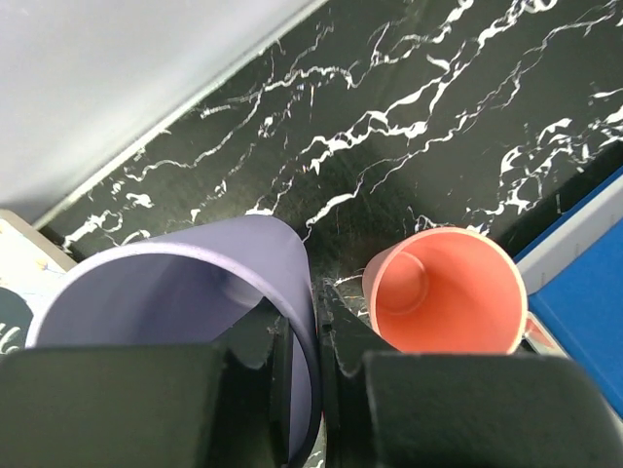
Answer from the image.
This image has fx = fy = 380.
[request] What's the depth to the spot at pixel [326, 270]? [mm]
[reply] About 334 millimeters
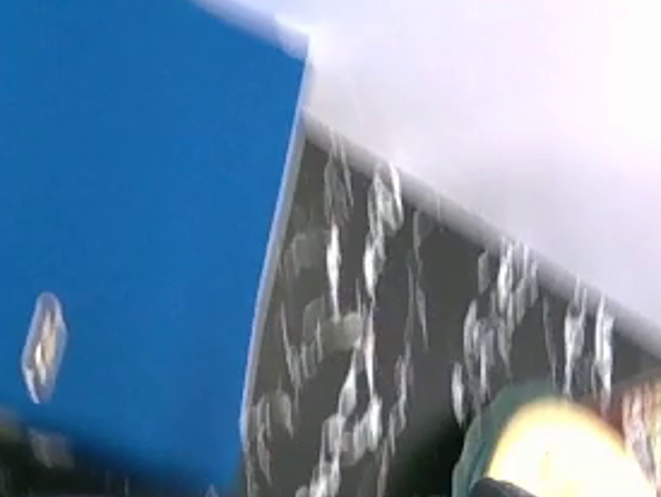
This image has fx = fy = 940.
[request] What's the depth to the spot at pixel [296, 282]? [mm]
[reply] About 630 millimeters
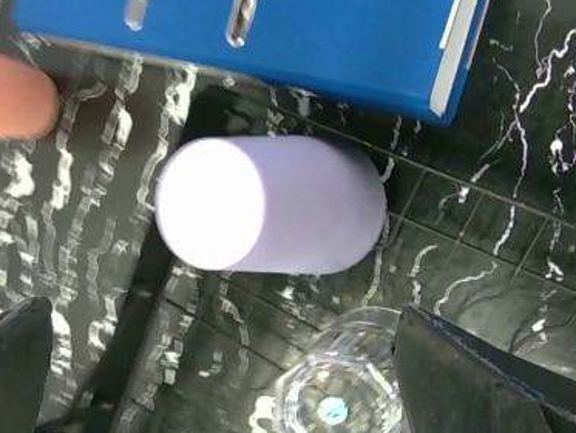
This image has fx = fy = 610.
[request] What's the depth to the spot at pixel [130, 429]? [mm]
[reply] About 493 millimeters
